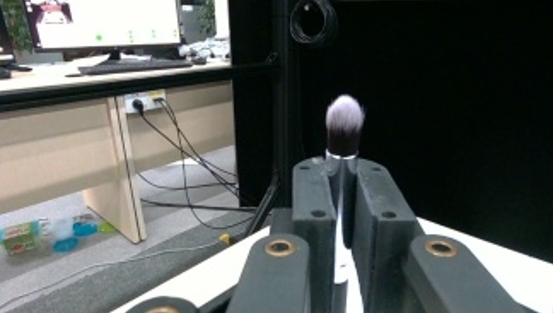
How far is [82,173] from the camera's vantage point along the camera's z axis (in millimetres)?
1487

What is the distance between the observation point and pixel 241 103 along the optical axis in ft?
4.623

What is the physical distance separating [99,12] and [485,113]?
156.5cm

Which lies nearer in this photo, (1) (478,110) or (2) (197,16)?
(1) (478,110)

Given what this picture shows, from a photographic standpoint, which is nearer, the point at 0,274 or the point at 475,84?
the point at 475,84

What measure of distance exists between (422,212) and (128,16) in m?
1.487

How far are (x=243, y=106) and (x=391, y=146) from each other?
566 millimetres

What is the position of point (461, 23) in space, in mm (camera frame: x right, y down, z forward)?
(519, -373, 1002)

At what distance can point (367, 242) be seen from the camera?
8.0 centimetres

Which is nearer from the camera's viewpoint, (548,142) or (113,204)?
(548,142)

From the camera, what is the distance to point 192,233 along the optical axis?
69.98 inches

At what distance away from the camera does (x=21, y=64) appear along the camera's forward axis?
168.2cm

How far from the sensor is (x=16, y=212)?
1959 millimetres

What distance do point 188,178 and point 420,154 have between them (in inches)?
61.88

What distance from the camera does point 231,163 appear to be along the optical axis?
211.8 cm

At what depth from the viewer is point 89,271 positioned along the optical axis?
155.1 cm

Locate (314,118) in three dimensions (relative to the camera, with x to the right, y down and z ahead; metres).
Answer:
(0.150, -0.143, 1.419)
